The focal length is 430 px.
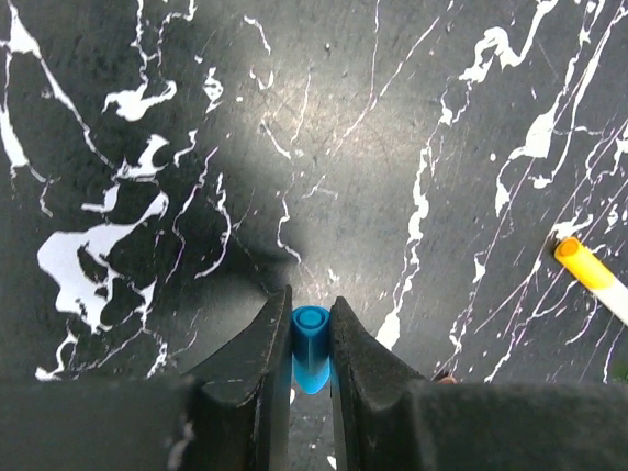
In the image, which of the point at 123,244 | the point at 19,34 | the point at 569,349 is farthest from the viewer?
the point at 569,349

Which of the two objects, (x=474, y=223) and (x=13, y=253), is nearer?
(x=13, y=253)

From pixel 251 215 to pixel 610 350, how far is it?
0.209 m

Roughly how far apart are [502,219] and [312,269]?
3.42 inches

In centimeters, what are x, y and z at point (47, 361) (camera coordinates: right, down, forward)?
(-9.9, 4.7, 15.9)

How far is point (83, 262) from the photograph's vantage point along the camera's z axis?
0.497 ft

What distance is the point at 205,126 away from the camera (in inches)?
5.83

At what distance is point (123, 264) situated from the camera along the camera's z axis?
6.10 inches

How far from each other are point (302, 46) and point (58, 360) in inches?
5.70

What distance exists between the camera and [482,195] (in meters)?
0.182

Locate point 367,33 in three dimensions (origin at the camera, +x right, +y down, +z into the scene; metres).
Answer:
(0.019, -0.071, 0.152)

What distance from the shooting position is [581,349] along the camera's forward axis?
0.224 m

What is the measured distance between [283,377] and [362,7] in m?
0.124

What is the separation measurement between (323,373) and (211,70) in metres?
0.106

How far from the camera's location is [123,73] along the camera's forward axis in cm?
13.8

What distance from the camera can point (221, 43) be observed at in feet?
0.465

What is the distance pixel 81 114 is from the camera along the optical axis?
13.8 cm

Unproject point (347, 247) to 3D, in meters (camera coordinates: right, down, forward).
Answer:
(0.014, 0.005, 0.174)

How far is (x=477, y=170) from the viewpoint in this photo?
0.583ft

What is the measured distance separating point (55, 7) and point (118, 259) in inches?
3.18

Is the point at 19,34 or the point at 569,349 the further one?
the point at 569,349

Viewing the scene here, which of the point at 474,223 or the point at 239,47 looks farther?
the point at 474,223

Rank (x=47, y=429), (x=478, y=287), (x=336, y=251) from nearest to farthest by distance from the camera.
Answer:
(x=47, y=429) < (x=336, y=251) < (x=478, y=287)
